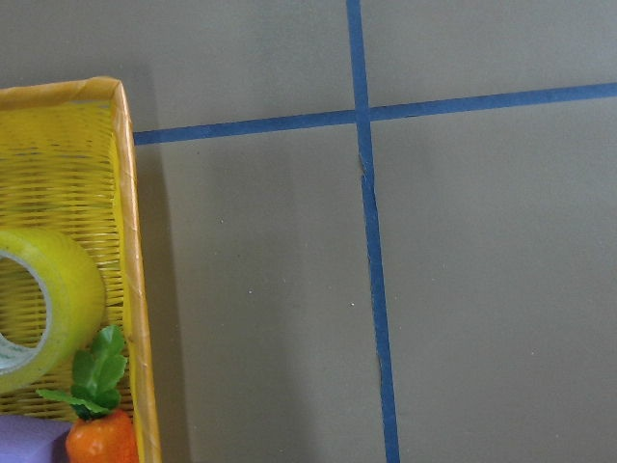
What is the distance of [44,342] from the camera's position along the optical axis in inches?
11.37

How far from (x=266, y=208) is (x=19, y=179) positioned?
0.618ft

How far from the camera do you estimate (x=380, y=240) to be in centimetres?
33.4

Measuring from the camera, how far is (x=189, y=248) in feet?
1.112

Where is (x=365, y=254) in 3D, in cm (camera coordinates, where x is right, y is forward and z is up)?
(4.2, 33.5, -1.8)

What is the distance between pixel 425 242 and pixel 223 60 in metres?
0.206

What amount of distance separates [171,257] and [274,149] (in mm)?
113

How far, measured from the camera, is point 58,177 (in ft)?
1.101

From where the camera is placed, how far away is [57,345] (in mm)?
289

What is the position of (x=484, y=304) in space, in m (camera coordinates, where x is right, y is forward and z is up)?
(0.130, 0.331, -0.055)

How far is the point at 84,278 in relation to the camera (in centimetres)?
31.1

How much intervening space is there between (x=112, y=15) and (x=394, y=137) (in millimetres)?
237

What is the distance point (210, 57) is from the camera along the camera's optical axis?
33.9 cm

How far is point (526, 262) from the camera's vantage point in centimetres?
33.0

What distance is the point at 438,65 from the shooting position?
33.2cm

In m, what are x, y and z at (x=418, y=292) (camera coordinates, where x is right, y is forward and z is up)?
(0.082, 0.333, -0.047)

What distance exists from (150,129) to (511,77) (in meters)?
0.273

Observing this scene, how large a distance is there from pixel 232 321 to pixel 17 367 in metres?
0.142
